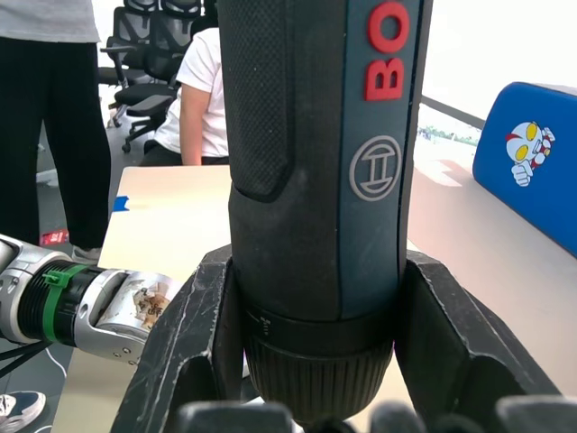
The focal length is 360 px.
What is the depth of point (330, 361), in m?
0.072
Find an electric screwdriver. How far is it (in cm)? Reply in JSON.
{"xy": [323, 74], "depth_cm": 5.4}
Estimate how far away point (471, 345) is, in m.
0.057
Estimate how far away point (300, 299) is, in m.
0.066
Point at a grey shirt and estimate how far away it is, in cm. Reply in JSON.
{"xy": [16, 26], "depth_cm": 81.5}
